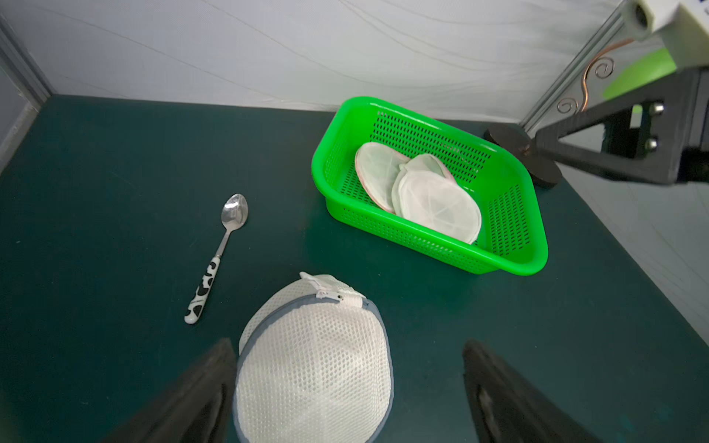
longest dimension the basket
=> approx. 14.6 inches
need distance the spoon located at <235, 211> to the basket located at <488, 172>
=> approx. 19.0 inches
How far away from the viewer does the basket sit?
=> approx. 20.1 inches
